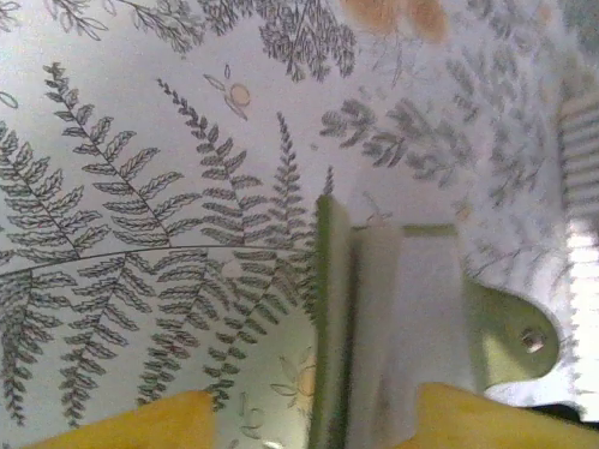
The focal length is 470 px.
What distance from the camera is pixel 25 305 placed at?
0.366ft

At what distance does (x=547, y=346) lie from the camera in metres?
0.202

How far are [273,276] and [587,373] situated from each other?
23.0 cm

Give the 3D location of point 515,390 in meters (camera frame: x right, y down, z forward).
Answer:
(0.112, 0.086, 0.238)

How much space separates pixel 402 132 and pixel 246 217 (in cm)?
9.2

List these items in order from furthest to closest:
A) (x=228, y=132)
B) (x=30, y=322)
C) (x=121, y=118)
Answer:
1. (x=228, y=132)
2. (x=121, y=118)
3. (x=30, y=322)

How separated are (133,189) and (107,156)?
11 millimetres

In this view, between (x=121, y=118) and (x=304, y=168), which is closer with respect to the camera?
(x=121, y=118)

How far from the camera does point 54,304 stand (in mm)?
115

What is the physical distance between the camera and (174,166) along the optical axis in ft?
0.459

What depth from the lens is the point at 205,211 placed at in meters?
0.144

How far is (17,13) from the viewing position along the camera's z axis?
0.119 meters

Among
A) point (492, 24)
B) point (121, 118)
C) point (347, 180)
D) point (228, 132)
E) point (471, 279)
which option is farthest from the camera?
point (492, 24)

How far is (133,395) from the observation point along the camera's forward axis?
0.405 feet

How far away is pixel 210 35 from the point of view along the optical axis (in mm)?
154

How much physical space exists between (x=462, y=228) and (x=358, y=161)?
0.073m

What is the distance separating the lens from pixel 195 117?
5.76 inches

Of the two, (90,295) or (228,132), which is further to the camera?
(228,132)

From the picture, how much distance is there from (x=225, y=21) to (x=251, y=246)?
0.249 feet

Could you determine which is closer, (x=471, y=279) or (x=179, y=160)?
(x=179, y=160)

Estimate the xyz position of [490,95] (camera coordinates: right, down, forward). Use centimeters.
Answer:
(10.6, -7.2, 25.9)

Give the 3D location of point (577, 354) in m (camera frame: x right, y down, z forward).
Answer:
(0.171, 0.080, 0.281)

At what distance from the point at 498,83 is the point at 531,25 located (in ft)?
0.234
